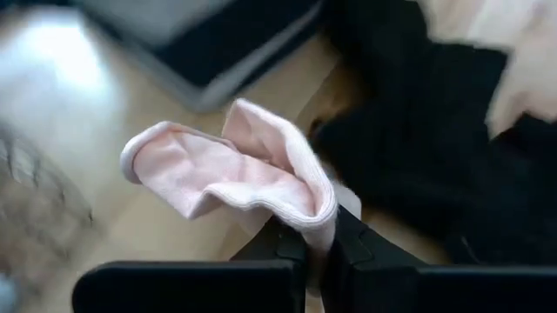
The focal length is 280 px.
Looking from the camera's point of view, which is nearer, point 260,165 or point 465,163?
point 260,165

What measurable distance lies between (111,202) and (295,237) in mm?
192

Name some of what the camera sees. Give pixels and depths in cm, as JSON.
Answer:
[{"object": "pink cloth", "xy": [235, 169], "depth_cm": 10.1}]

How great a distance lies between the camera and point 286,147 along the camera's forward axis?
9.3 cm

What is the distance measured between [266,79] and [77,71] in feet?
0.595

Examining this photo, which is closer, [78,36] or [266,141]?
[266,141]

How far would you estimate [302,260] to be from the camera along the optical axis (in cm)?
6.0

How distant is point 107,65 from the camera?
267 millimetres

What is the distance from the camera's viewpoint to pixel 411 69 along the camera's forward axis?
229mm

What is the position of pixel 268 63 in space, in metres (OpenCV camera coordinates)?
(-0.011, -0.084, 0.247)

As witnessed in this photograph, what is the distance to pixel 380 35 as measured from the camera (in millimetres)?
218

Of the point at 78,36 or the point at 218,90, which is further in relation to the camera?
the point at 78,36

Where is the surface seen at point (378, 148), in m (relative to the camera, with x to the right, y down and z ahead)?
(0.066, -0.007, 0.191)

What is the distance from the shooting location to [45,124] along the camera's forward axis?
0.785ft

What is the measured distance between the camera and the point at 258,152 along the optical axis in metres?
0.107

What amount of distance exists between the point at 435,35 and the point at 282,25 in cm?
16.4

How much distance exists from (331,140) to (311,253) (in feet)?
0.449

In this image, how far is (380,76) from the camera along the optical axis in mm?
203
